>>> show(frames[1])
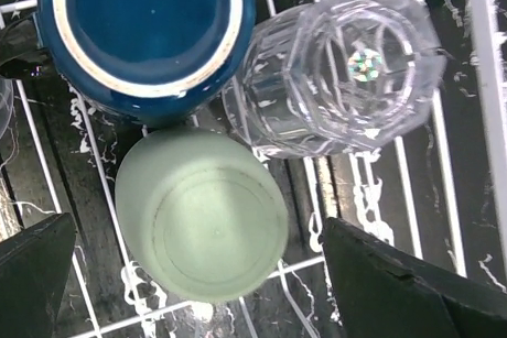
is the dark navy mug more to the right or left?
Left

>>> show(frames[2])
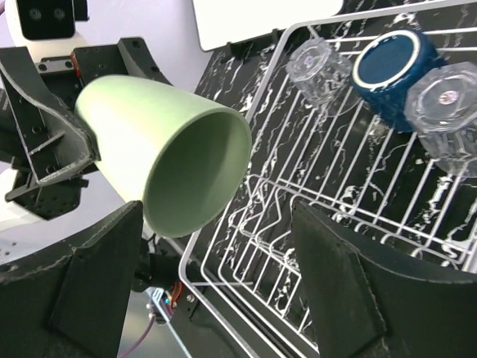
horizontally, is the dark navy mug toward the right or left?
Right

